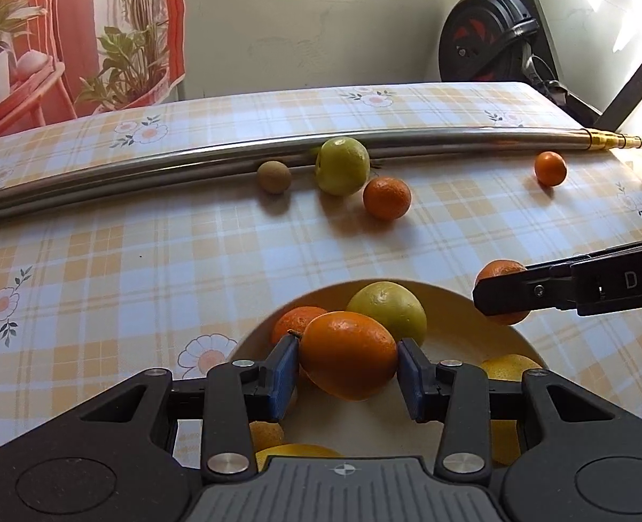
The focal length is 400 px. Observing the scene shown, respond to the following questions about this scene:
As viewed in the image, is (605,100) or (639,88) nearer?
(639,88)

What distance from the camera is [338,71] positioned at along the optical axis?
1.42 m

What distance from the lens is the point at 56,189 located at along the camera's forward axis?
0.934ft

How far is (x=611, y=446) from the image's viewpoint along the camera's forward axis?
0.175 ft

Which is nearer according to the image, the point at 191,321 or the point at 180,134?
the point at 191,321

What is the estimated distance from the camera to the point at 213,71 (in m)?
1.25

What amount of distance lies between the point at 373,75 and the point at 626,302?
61.58 inches

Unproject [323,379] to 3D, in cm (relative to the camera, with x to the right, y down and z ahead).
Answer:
(0.1, 4.2, 13.8)

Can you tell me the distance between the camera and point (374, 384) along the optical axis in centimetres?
13.4

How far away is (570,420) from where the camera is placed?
0.07 meters

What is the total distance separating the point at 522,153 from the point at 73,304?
1.522 ft

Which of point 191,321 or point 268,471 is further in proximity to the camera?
point 191,321

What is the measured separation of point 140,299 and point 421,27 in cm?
155.0

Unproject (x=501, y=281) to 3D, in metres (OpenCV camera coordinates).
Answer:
(0.082, 0.010, 0.168)

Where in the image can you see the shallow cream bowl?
(465, 312)

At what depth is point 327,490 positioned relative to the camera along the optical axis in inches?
2.18

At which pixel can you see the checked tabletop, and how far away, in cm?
(140, 264), 26.8 cm

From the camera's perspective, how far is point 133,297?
0.818ft

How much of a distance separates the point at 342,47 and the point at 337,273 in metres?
1.34
